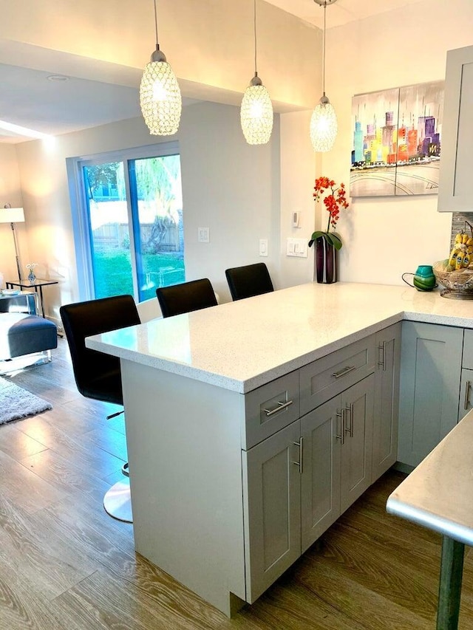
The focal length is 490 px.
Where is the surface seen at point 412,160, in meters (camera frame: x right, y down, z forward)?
(0.98, -0.86, 2.72)

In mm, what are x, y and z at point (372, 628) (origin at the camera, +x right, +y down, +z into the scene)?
(461, 1060, 1650)

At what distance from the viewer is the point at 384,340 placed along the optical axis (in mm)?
2240

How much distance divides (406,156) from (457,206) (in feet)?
1.71

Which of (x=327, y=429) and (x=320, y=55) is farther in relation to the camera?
(x=320, y=55)

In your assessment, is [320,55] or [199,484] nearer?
[199,484]

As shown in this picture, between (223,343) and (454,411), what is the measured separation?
1210 millimetres

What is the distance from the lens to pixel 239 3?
7.97 feet

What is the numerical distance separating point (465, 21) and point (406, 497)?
2550mm

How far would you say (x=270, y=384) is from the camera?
1581mm

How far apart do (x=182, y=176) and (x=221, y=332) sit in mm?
2448

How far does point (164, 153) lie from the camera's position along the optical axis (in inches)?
173

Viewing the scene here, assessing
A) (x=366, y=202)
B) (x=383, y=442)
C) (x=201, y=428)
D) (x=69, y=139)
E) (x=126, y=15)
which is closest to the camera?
(x=201, y=428)

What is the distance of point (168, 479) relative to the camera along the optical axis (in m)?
1.81

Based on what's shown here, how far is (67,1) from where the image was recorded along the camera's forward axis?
70.4 inches

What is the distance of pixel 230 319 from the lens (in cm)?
226

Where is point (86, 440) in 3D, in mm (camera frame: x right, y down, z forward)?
(-952, 795, 3088)

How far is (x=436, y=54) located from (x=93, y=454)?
294 cm

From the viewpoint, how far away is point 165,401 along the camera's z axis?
1.74 m

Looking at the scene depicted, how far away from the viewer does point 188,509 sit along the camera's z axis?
1763 millimetres

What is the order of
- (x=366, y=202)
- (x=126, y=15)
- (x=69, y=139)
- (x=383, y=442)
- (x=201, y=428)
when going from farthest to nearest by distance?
(x=69, y=139) → (x=366, y=202) → (x=383, y=442) → (x=126, y=15) → (x=201, y=428)

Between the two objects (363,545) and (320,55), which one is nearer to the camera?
(363,545)

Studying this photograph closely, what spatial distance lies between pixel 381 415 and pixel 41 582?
161cm
